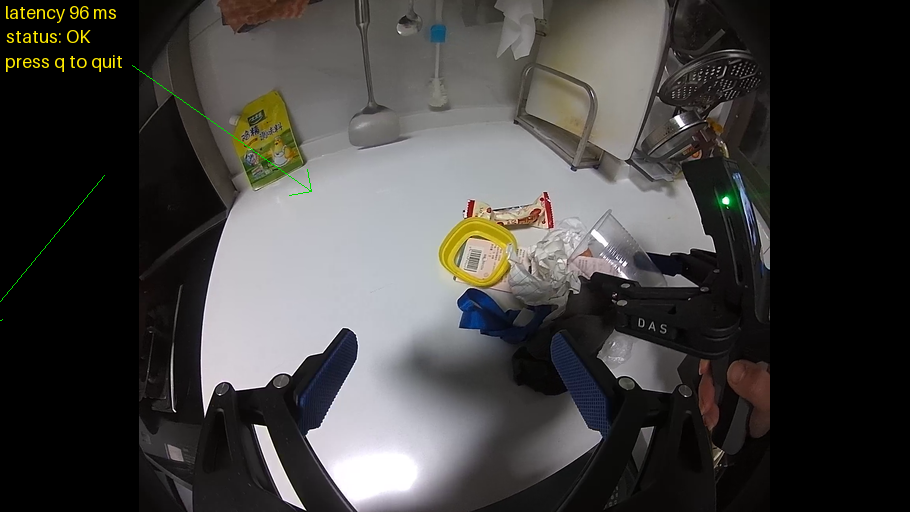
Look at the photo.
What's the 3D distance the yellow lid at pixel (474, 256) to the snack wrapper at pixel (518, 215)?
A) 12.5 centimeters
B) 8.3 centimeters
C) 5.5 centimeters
B

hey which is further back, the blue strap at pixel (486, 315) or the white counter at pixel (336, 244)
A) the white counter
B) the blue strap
A

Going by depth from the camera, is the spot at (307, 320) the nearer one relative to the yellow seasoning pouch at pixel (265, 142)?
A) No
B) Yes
B

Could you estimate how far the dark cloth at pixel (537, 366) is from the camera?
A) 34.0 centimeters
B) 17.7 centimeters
B

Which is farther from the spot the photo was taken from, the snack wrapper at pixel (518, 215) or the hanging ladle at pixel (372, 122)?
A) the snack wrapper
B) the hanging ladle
B

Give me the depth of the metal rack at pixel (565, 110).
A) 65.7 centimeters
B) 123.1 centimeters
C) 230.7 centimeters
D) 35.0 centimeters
D

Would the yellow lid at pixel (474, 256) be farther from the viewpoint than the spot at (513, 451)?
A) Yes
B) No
A

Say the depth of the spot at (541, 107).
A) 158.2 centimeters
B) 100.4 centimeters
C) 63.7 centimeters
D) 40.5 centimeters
D

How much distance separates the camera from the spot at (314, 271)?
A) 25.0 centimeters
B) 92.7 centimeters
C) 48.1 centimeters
A

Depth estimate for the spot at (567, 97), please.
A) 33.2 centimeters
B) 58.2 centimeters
A

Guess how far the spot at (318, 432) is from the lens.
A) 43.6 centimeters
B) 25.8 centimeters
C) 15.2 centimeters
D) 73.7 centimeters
C

